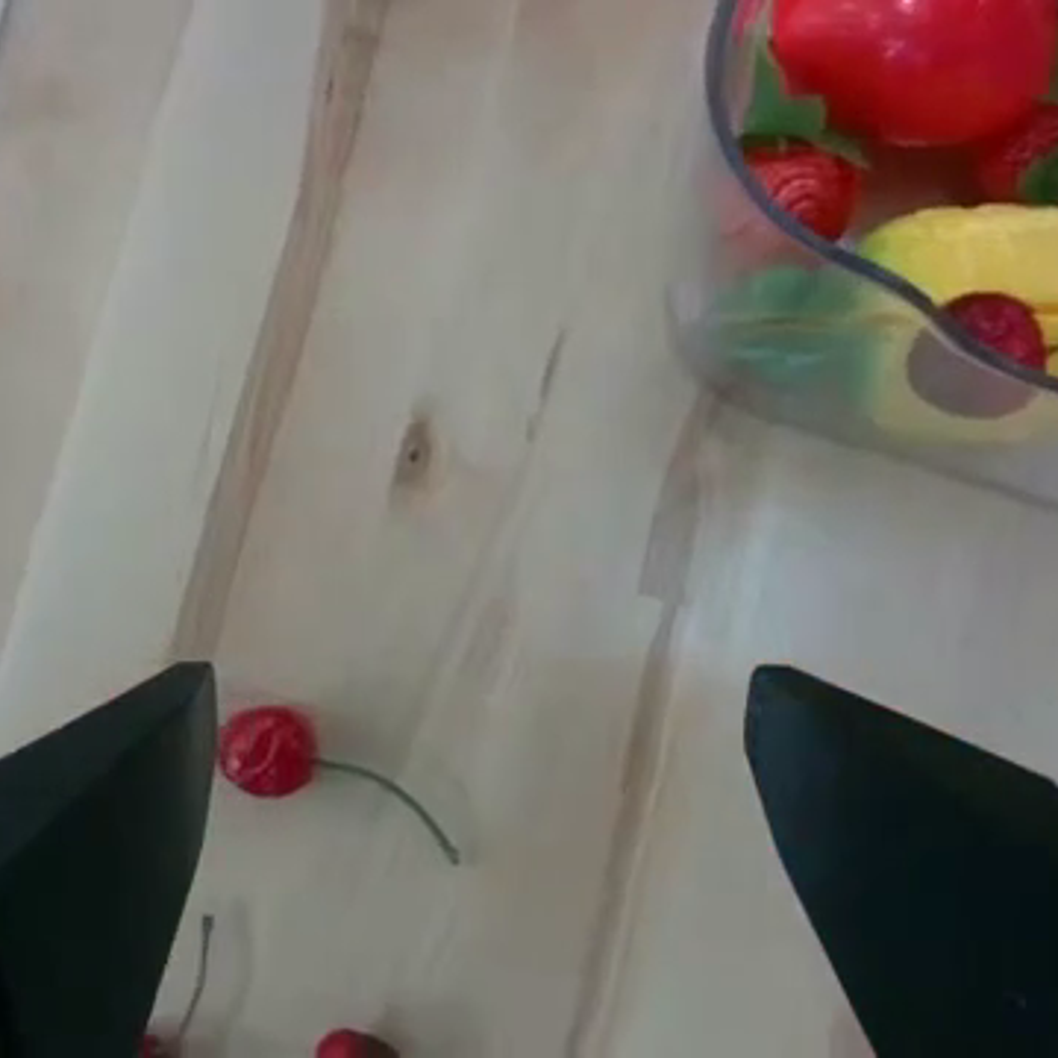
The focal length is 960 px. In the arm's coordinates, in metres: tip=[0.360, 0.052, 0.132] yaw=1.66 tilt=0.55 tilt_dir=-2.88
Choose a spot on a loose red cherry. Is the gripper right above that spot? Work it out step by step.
Loose red cherry: pixel (268, 753)
Spot straight below the gripper: (499, 712)
Error right in the image ≈ -0.053 m
Error up in the image ≈ -0.009 m
Image right, in the arm's axes = (cos(yaw), sin(yaw)) = (cos(1.66), sin(1.66)) = (-0.089, 0.996)
Image up, in the arm's axes = (-sin(yaw), cos(yaw)) = (-0.996, -0.089)
Move = error right × image right + error up × image up = -0.053 × (-0.089, 0.996) + (-0.009) × (-0.996, -0.089) = (0.014, -0.052) m
Goal = tip + move = (0.360, 0.052) + (0.014, -0.052) = (0.374, 0.000) m
Distance to move = √(0.014² + (-0.052)²) = 0.054 m
Lined up (within 0.02 m)? 0.054 ≥ 0.02, so no
